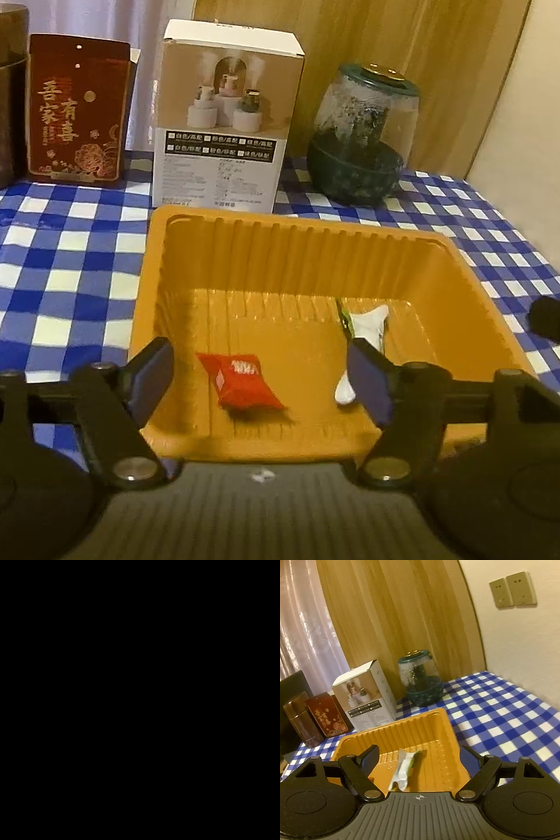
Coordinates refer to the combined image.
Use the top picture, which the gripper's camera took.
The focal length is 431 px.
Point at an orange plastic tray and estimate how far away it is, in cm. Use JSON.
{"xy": [307, 244], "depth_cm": 36.5}
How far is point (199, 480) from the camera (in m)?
0.057
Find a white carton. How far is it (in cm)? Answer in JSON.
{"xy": [228, 118], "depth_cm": 40.7}
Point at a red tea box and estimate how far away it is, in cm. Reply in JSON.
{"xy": [77, 125], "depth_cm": 40.9}
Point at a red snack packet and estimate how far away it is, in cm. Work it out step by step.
Location: (241, 381)
Edge pixels: (216, 393), (261, 372)
Apparent size = √((261 - 216)² + (393 - 372)²) = 50 px
Actual size ≈ 3.2 cm
Depth = focal length · actual size / apparent size = 431 · 3.2 / 50 = 27.6 cm
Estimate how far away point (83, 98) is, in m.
0.394
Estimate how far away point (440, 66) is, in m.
0.571
